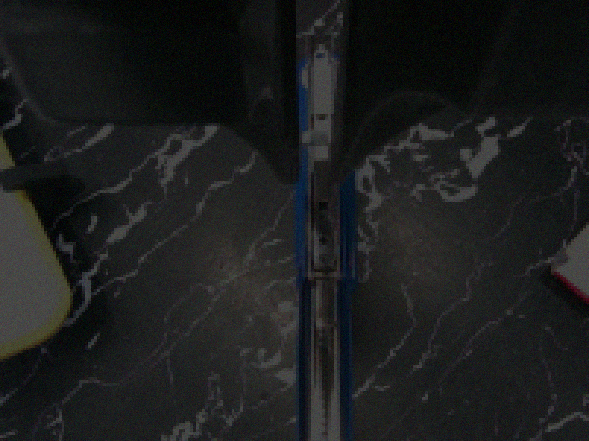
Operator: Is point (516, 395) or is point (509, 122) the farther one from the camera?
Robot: Point (509, 122).
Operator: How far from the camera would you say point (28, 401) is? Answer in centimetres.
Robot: ~19.0 cm.
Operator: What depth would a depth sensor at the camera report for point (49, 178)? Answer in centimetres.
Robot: ~19.7 cm.
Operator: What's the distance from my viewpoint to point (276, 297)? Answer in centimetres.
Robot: ~19.3 cm.
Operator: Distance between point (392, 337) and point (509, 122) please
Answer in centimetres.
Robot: ~14.2 cm.
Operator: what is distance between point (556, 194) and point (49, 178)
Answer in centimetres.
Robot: ~27.6 cm.
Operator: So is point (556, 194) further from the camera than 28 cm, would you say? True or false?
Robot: False.
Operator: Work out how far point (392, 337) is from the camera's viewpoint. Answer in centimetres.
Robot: ~18.0 cm.
